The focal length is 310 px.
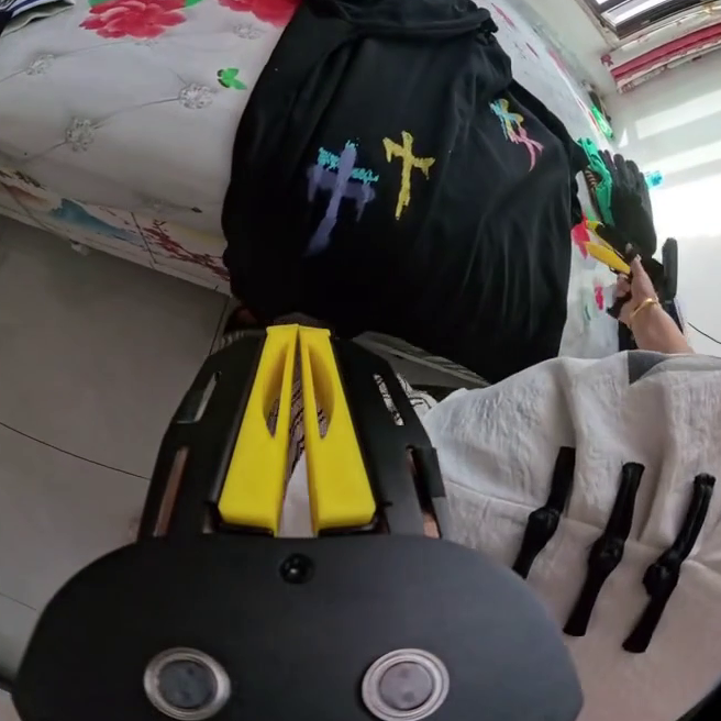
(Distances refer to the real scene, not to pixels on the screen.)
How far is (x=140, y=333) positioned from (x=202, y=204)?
2.866ft

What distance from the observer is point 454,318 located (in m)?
0.396

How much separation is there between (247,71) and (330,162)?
14.3 cm

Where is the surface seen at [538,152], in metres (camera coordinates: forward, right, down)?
(0.431, 0.340, -0.358)

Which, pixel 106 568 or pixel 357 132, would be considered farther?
pixel 357 132

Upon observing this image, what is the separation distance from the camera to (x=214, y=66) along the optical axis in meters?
0.194

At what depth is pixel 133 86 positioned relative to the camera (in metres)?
0.156

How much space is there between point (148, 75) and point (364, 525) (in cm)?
37.5

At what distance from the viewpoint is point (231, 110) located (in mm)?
208

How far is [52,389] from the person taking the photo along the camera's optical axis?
681mm

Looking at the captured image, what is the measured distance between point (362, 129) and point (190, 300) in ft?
3.070

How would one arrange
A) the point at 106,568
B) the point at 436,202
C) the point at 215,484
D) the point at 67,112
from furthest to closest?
the point at 436,202 → the point at 67,112 → the point at 215,484 → the point at 106,568

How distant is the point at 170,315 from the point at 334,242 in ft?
2.966

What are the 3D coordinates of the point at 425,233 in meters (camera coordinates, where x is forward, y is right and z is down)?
(0.321, 0.076, -0.138)

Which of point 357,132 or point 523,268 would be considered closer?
point 357,132

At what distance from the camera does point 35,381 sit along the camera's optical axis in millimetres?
646

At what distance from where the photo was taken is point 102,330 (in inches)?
31.46

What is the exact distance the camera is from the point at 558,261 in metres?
0.445

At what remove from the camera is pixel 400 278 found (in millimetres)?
339

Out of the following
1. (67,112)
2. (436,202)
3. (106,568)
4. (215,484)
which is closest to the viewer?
(106,568)

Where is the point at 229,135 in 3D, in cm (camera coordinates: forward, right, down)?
(21.3, -11.3, -20.3)

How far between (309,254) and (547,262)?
387 millimetres

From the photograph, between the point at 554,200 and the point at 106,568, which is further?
the point at 554,200
